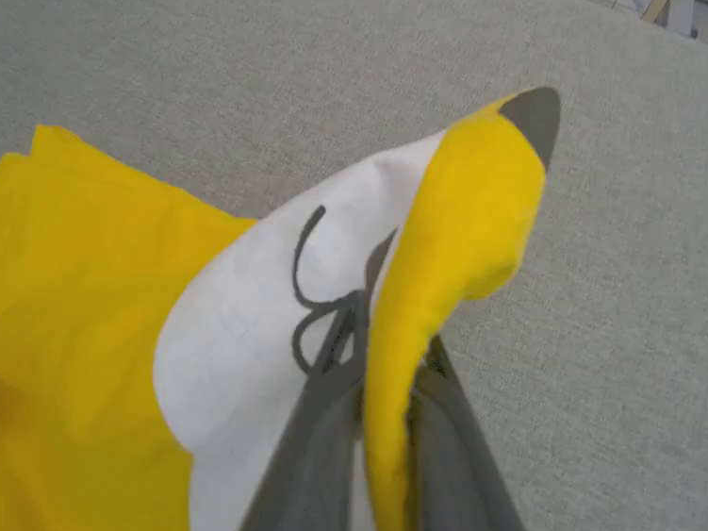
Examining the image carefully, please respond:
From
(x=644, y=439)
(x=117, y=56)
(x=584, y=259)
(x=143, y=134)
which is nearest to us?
(x=644, y=439)

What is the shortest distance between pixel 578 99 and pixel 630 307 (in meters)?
0.120

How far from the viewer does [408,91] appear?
0.799ft

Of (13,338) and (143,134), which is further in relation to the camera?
(143,134)

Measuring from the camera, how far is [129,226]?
0.657 feet

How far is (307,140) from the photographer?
22.7 cm

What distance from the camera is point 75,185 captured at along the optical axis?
206 mm

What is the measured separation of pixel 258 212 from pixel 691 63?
27.5 cm

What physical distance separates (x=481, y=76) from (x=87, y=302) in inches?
8.67

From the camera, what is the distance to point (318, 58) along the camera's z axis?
0.252 meters

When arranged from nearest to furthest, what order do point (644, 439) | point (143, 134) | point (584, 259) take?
point (644, 439) → point (584, 259) → point (143, 134)

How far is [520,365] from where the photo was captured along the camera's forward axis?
18.5 centimetres

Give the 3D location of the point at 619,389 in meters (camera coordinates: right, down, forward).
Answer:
(0.106, 0.049, 0.183)

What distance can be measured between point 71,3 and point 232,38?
10.0 cm

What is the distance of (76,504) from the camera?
0.161 meters

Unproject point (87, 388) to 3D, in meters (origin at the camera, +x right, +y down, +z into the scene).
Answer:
(-0.097, 0.045, 0.171)

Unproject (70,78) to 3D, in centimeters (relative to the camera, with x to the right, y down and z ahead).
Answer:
(-14.6, -9.6, 24.0)

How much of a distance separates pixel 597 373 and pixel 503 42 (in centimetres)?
19.1

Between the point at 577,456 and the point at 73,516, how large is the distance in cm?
18.1

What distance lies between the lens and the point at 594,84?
25.5 cm

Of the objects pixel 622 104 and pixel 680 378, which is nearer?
pixel 680 378

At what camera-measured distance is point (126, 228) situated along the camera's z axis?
200 mm

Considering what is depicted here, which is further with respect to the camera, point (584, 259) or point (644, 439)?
point (584, 259)
